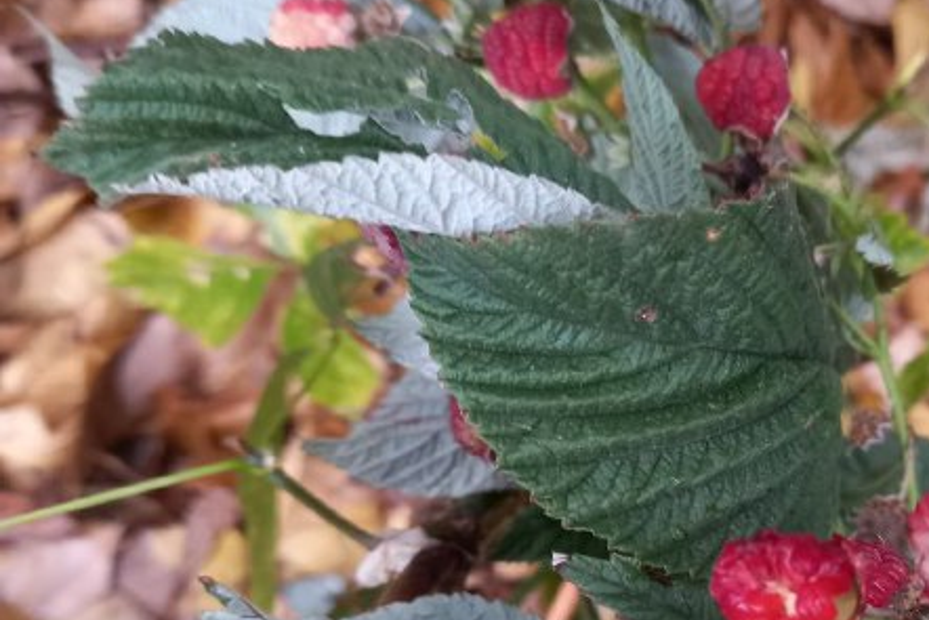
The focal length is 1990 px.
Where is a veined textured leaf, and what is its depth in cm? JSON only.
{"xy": [299, 114], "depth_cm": 23.4}
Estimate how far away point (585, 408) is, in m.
0.235
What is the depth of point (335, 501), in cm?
51.1
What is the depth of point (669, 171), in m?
0.257
